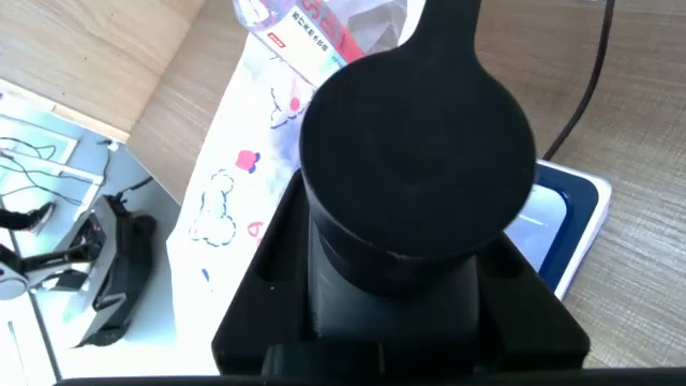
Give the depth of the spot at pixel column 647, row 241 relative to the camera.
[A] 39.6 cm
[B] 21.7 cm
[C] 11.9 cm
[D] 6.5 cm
[B] 21.7 cm
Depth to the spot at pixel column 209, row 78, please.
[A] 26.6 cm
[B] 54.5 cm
[B] 54.5 cm
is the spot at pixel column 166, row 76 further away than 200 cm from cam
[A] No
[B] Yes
[A] No
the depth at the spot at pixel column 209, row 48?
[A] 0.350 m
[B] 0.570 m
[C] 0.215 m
[B] 0.570 m
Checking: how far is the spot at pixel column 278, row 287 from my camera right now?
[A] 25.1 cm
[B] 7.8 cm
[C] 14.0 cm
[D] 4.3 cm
[B] 7.8 cm
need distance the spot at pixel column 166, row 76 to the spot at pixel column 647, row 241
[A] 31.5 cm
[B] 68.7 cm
[B] 68.7 cm
